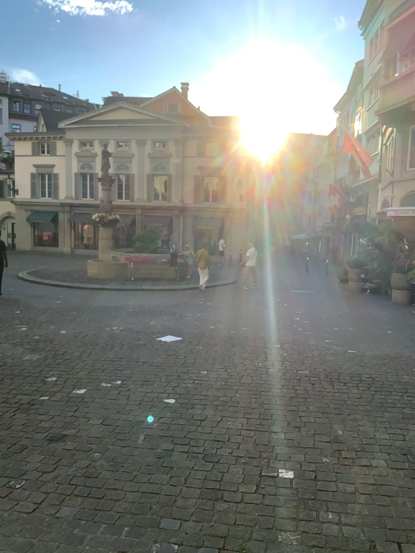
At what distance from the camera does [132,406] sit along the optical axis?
3770 mm

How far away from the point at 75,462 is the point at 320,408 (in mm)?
1961

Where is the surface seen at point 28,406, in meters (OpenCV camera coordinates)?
(-1.45, 1.10, 3.77)

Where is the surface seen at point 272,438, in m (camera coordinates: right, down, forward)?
(0.45, 1.16, 3.19)

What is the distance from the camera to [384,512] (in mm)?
2354

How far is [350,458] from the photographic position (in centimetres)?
293

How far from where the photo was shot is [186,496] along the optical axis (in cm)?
246

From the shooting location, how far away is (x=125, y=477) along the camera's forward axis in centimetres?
265

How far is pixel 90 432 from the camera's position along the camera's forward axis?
10.7ft

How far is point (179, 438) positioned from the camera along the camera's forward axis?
3170mm

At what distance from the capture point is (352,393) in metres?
4.13

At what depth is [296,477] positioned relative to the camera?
2.67 metres

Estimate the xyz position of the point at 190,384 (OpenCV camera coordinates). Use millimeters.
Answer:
(-154, 1072, 4352)

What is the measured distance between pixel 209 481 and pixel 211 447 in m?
0.43
